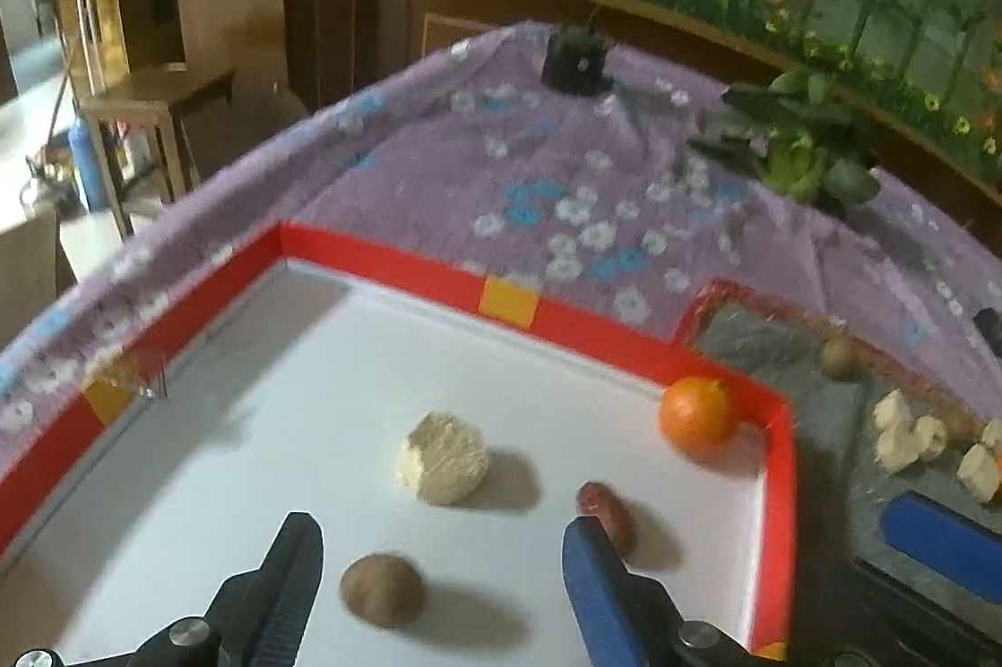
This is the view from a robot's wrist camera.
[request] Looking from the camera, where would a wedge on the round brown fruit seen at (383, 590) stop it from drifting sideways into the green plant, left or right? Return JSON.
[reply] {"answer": "right"}
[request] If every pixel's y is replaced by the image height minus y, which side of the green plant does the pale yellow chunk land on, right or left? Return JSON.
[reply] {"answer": "left"}
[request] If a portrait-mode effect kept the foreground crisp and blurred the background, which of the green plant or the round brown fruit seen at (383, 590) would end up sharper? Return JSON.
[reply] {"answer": "the round brown fruit"}
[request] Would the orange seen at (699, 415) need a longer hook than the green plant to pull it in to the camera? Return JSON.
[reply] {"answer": "no"}
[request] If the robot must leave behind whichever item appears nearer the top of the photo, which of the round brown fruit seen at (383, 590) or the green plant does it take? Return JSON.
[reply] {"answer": "the round brown fruit"}
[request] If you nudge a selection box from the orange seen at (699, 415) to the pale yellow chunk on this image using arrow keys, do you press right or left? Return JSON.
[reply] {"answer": "left"}
